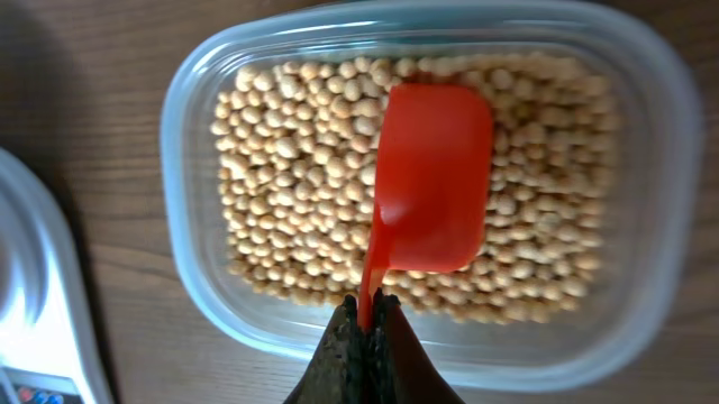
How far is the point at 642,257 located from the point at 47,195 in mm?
330

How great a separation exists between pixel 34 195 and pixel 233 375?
0.165 m

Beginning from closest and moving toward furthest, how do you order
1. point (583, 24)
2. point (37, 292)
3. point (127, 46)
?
point (583, 24) → point (127, 46) → point (37, 292)

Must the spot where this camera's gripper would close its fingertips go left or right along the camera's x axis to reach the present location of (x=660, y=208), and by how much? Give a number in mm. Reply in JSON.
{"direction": "right", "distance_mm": 133}

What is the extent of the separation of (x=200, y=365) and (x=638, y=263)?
25.7 centimetres

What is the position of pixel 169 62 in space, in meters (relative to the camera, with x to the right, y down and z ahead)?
(-0.102, -0.076, 0.198)

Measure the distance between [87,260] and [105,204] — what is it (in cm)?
4.6

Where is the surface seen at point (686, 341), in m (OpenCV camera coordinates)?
(0.153, 0.066, 0.167)

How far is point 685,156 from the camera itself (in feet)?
0.497

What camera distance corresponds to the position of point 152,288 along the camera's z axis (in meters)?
0.236

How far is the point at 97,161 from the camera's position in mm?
224

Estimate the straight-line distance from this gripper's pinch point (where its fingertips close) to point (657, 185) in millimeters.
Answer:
149

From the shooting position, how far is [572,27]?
147 millimetres

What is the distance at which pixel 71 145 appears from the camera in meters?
0.226

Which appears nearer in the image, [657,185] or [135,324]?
[657,185]

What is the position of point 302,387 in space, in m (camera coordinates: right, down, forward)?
(-0.009, 0.032, 0.061)

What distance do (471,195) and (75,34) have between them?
0.779ft

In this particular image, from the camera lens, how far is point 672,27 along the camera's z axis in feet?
0.472

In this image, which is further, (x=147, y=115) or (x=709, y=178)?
(x=147, y=115)

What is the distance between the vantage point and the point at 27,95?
0.741 ft

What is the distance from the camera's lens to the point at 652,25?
14.5cm

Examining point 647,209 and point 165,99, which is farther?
point 165,99

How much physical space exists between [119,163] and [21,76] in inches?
3.26

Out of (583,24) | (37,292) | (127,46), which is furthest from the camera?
(37,292)

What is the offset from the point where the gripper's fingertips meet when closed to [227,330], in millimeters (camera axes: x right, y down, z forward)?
(-79, 46, 129)

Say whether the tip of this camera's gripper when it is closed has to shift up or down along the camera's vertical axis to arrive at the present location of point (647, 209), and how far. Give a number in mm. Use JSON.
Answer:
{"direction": "up", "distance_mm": 31}

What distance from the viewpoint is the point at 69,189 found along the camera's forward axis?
23.4cm
